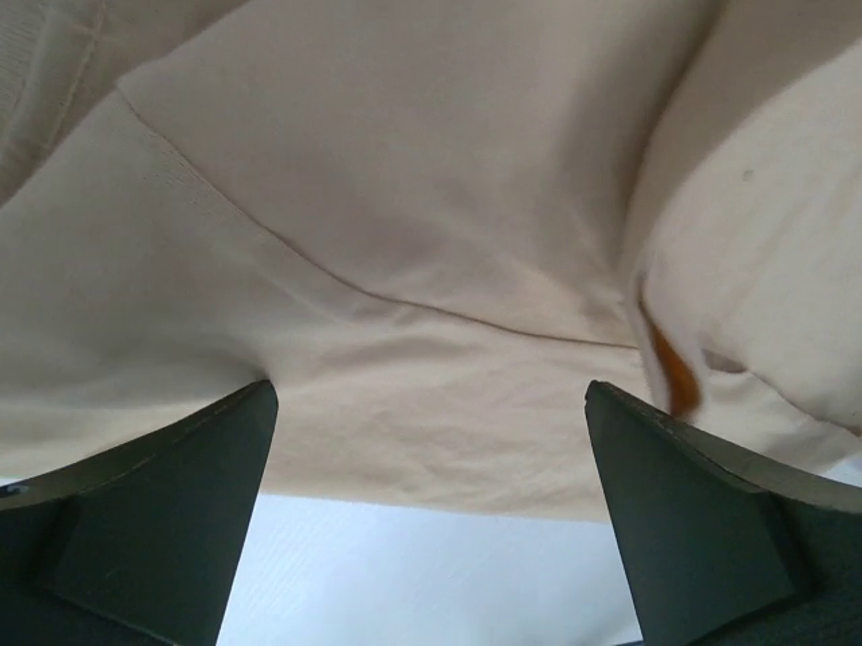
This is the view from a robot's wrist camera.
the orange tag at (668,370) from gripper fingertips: 12.3 cm
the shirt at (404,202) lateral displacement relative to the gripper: left by 0.7 cm
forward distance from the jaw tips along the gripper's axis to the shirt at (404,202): 3.8 cm
